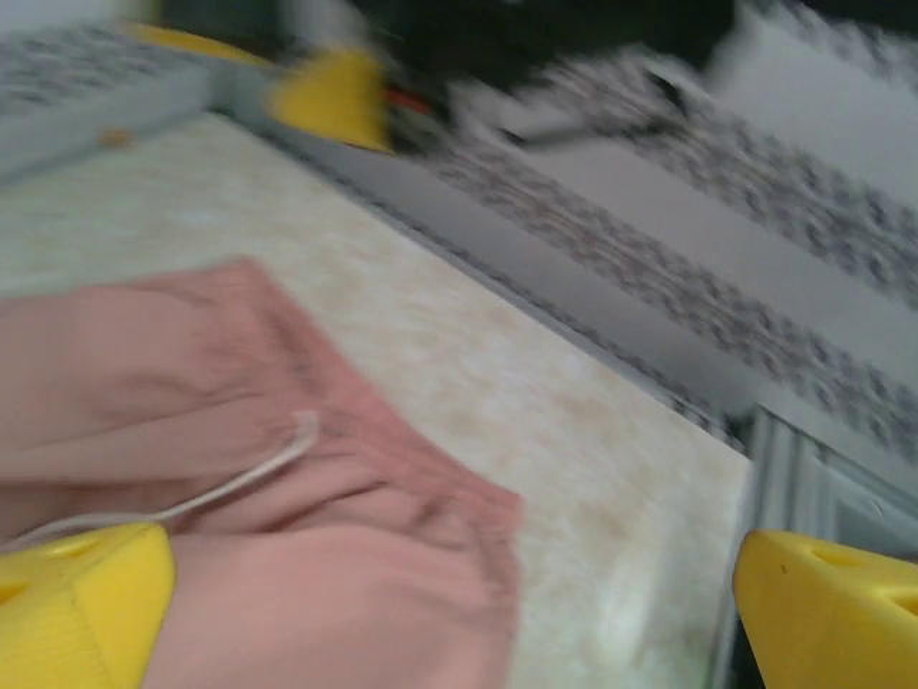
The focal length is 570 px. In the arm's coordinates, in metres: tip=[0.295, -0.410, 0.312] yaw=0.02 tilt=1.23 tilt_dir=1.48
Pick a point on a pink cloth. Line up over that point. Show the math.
Pink cloth: pixel (362, 567)
Where the gripper would land: below the picture
Offset right in the picture: about 0.023 m
Offset up in the picture: about 0.098 m
Picture right, in the arm's axes = (cos(yaw), sin(yaw)) = (cos(0.02), sin(0.02)) = (1.000, 0.020)
Picture up, in the arm's axes = (-sin(yaw), cos(yaw)) = (-0.020, 1.000)
Move = offset right * picture right + offset up * picture up = 0.023 * (1.000, 0.020) + 0.098 * (-0.020, 1.000) = (0.021, 0.098) m
Target = tip + move = (0.295, -0.410) + (0.021, 0.098) = (0.316, -0.312) m
Distance to move = sqrt(0.021^2 + 0.098^2) = 0.100 m
Lined up already (within 0.02 m)? 0.100 >= 0.02, so no
